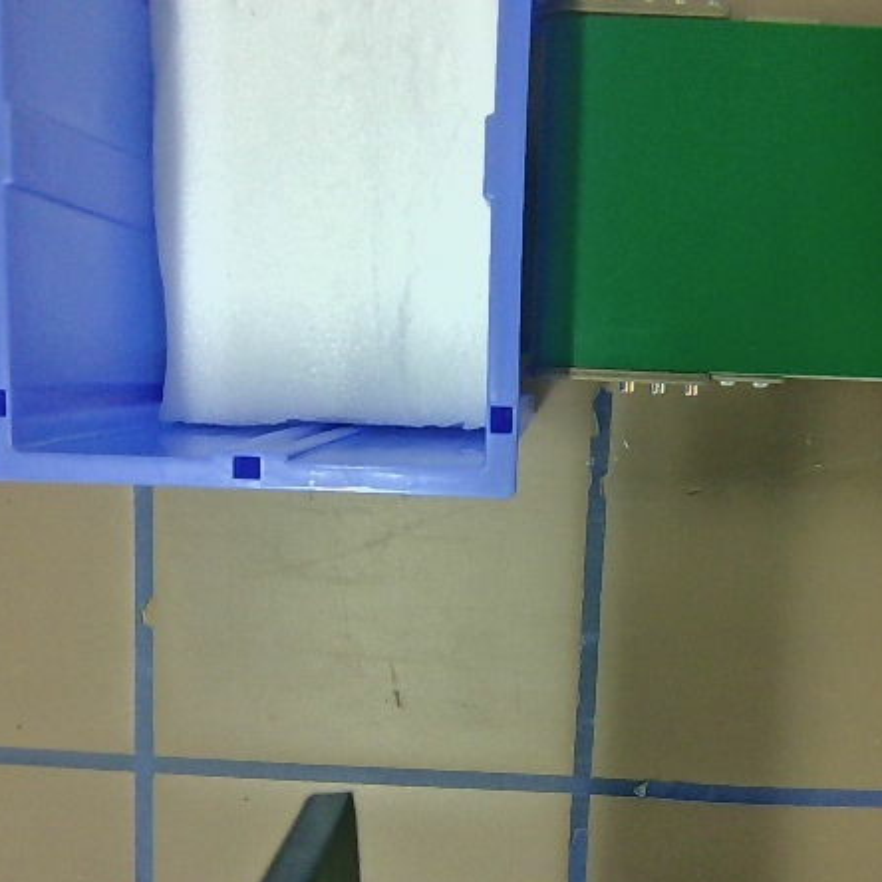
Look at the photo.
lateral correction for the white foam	Left.
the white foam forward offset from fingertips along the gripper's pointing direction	29.3 cm.
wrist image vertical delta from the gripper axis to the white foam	15.3 cm up.
